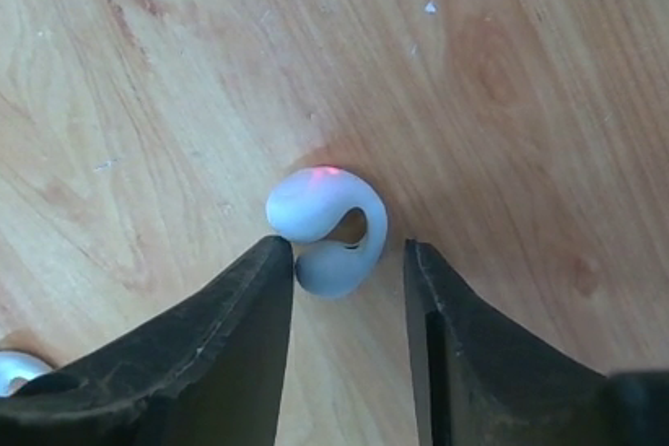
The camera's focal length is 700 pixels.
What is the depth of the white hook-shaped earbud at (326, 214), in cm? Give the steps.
Physical span ≈ 2.7 cm
Opposite edges: (304, 170), (361, 282)
Span in the image = √((361 - 304)² + (282 - 170)²) = 126 px
Depth = focal length · physical span / span in the image = 700 · 2.7 / 126 = 15.0 cm
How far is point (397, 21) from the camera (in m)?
0.133
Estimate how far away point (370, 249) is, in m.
0.148
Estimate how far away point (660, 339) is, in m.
0.148
